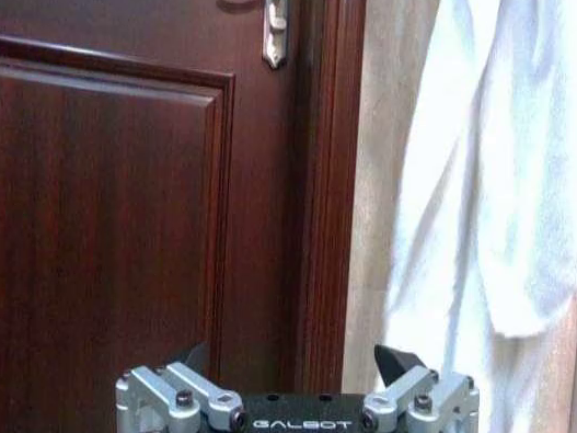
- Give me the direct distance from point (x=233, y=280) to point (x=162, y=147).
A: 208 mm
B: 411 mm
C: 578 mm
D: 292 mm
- A
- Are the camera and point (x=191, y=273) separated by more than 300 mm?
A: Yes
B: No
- A
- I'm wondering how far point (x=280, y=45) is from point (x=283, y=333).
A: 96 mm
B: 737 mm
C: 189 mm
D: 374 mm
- D
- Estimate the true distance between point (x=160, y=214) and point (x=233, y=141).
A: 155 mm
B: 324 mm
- A
